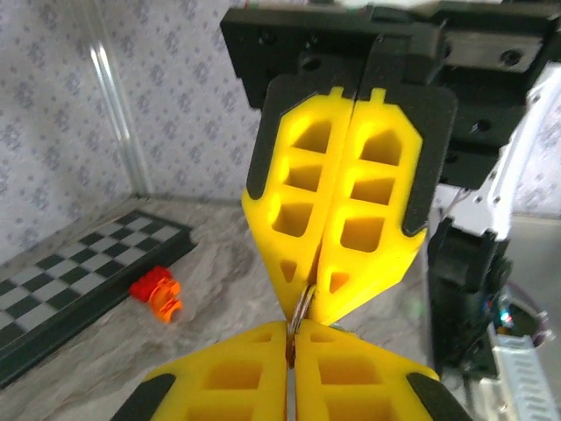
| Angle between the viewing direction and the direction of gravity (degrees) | 61 |
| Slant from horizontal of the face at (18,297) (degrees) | 1 |
